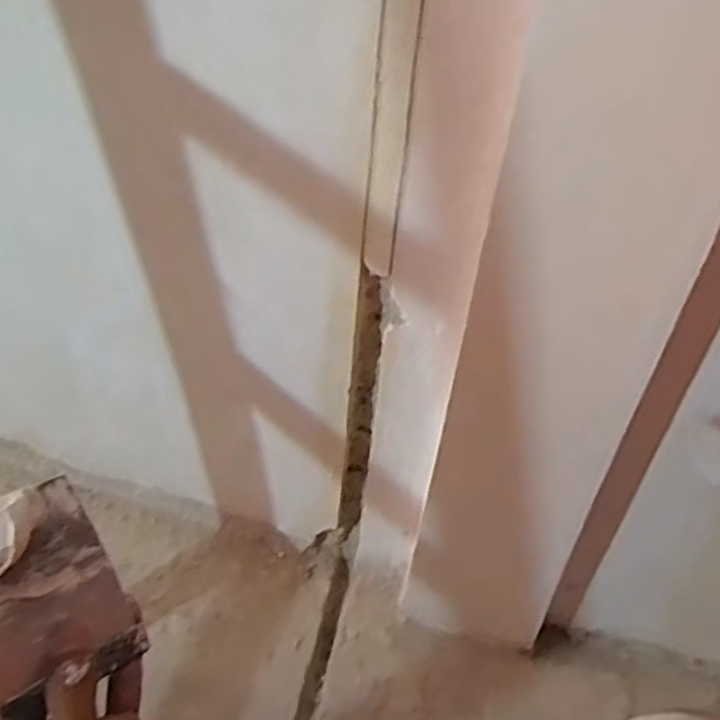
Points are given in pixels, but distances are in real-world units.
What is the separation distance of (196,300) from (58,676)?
58.4 centimetres

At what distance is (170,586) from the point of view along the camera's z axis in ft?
3.694

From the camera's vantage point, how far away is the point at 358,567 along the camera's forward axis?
108.3 centimetres

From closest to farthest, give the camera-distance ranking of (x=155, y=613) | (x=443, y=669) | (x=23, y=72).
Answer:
(x=23, y=72)
(x=443, y=669)
(x=155, y=613)

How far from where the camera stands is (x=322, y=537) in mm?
1093

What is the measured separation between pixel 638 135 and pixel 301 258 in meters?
0.358

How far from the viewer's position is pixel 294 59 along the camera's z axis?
64.9 cm

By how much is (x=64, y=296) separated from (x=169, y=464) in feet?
1.004

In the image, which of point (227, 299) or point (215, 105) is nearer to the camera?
point (215, 105)

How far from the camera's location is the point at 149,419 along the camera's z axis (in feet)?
3.541

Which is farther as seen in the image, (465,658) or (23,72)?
(465,658)

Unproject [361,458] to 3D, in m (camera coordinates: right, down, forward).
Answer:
(0.002, 0.128, 0.974)

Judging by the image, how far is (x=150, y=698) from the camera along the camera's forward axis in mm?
959

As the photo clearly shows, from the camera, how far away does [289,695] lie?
955 millimetres

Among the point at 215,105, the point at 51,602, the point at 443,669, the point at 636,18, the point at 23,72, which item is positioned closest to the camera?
the point at 51,602

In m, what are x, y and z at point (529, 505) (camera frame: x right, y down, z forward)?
(0.186, 0.161, 0.839)

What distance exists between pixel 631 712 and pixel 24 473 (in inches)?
38.69

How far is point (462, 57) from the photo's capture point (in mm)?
604

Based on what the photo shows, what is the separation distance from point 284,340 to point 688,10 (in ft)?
1.705

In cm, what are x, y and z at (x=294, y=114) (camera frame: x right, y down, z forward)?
(-5.9, -21.8, 67.9)

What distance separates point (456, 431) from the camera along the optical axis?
2.580 feet

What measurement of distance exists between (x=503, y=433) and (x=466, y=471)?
7.6 centimetres

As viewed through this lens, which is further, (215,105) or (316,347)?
(316,347)
